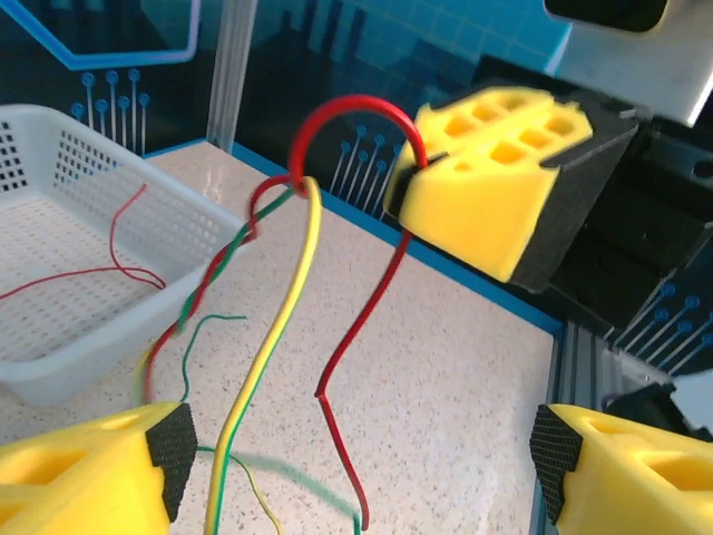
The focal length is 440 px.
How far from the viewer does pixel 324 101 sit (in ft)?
2.457

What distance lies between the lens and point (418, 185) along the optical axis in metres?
0.112

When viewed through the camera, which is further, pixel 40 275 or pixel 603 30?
pixel 40 275

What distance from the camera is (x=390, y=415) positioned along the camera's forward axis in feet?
1.540

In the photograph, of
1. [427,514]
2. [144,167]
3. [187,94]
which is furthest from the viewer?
[187,94]

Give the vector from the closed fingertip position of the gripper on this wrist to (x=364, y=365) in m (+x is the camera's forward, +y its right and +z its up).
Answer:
(0.419, 0.009, -0.081)

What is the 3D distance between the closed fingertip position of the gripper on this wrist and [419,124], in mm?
88

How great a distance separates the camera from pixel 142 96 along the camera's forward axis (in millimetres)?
665

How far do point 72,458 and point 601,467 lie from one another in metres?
0.086

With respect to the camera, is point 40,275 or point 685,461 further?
point 40,275

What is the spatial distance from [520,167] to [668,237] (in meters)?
0.064

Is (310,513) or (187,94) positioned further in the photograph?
(187,94)

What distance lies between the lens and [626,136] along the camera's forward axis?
12.0cm

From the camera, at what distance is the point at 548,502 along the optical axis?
0.087 m

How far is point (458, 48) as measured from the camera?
0.627 metres

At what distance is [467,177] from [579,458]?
0.067 meters

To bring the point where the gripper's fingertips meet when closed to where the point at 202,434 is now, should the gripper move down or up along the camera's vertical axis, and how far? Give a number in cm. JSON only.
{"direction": "down", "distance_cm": 11.6}

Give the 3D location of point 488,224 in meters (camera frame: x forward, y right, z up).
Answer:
(0.117, 0.036, 0.011)

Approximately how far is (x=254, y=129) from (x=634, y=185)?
78.7cm

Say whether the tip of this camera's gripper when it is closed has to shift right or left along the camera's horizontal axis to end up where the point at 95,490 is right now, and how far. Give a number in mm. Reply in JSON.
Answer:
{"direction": "left", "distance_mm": 39}

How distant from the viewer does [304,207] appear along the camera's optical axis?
738 millimetres

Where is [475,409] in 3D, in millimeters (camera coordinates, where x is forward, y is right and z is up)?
(514, 141, -170)

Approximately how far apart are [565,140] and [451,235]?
4.1 centimetres

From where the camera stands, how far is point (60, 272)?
46.4 cm

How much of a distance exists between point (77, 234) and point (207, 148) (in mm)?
332

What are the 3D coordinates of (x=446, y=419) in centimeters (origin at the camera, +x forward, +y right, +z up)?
(48.8, 10.1, -17.2)

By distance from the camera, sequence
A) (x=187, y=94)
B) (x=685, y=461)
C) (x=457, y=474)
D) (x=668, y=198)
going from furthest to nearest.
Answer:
(x=187, y=94) → (x=457, y=474) → (x=668, y=198) → (x=685, y=461)
